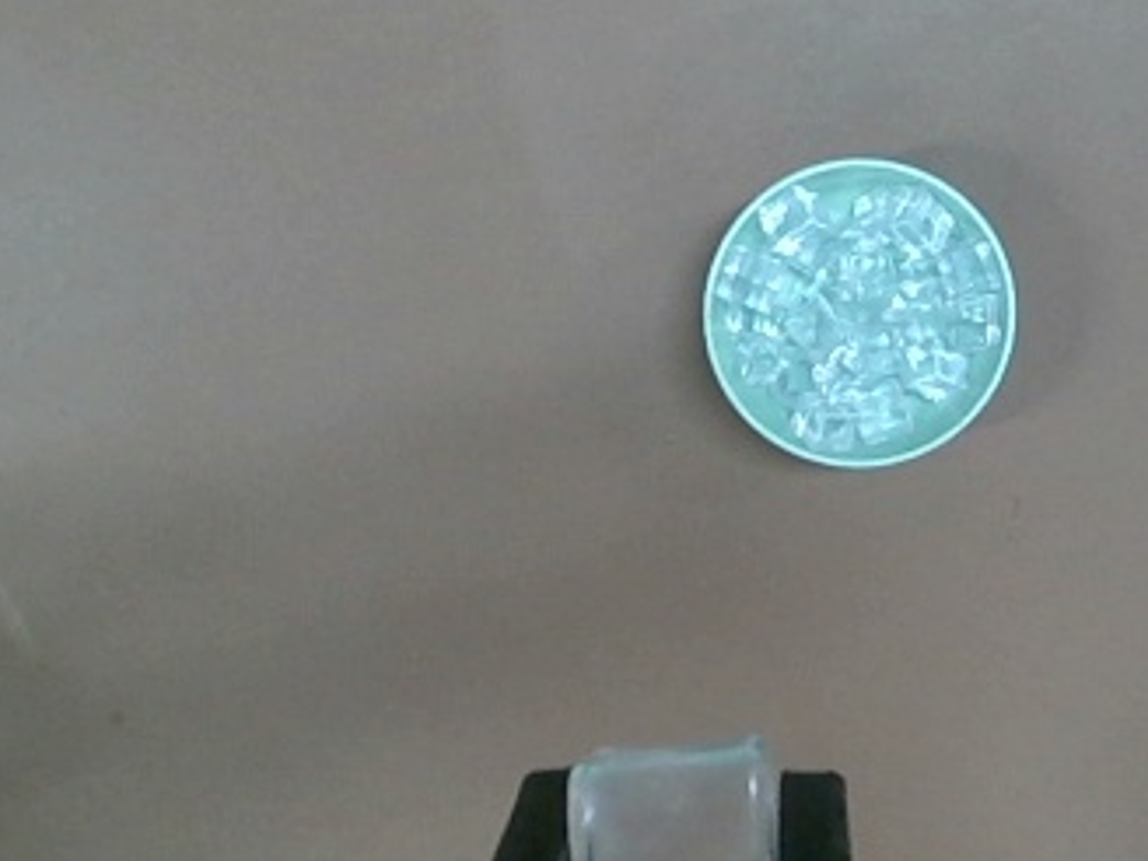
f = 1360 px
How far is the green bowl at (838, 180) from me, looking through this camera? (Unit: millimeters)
Roughly 590 millimeters.
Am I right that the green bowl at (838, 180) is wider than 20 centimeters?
No.
